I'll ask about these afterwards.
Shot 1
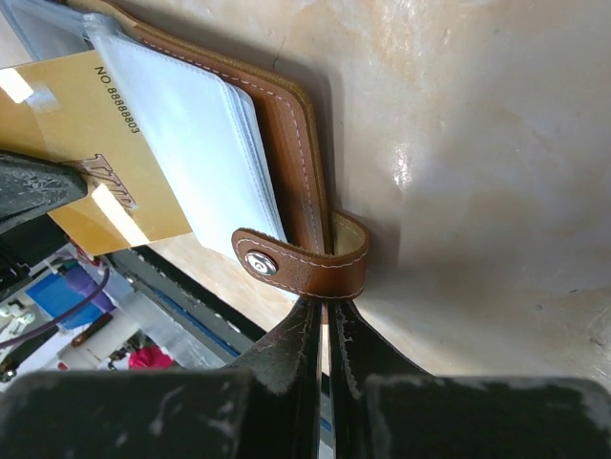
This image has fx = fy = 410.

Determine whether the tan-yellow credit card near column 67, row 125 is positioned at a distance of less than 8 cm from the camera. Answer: no
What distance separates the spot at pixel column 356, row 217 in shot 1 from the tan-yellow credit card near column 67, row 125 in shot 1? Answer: roughly 10.2 cm
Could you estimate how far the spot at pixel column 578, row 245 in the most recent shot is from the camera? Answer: roughly 7.0 cm
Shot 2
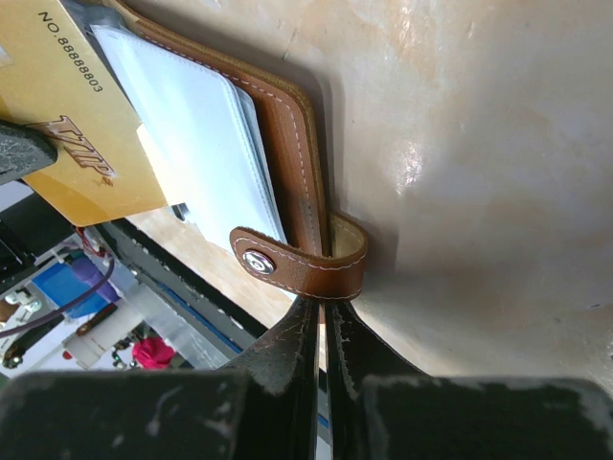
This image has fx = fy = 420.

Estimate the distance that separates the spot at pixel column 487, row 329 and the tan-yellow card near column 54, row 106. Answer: roughly 14.6 cm
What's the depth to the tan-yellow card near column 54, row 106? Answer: roughly 13.7 cm
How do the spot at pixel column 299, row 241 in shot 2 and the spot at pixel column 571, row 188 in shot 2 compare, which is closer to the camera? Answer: the spot at pixel column 571, row 188 in shot 2
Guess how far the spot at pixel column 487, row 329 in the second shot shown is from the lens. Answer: roughly 10.1 cm
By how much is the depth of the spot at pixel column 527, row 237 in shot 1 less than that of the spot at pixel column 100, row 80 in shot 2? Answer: 5.2 cm
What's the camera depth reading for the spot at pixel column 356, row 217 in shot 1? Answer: roughly 11.2 cm
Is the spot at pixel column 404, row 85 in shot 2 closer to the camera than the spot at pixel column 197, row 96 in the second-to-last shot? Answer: yes
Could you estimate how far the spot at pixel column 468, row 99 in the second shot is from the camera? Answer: roughly 6.5 cm
